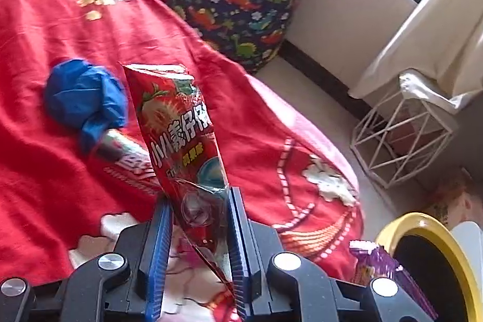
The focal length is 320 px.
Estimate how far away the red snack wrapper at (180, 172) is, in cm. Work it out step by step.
Actual size ≈ 2.4 cm
Opposite edges: (158, 180), (221, 159)
Size in the image = sqrt((221 - 158)^2 + (180 - 159)^2) = 66 px
Depth = focal length * actual size / size in the image = 320 * 2.4 / 66 = 11.6 cm
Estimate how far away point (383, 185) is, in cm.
117.8
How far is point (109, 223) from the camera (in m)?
0.20
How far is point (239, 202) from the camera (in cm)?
10.9
